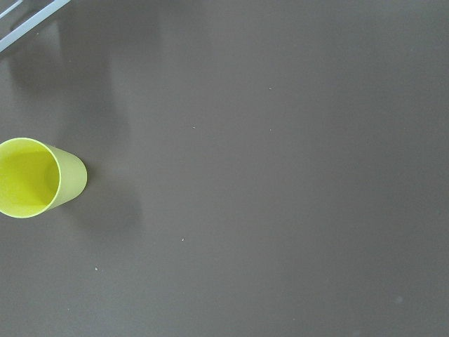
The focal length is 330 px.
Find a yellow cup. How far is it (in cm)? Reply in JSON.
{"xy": [43, 175], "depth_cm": 37.0}
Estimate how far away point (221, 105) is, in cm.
37.7
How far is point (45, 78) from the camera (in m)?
0.379
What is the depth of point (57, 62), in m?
0.379
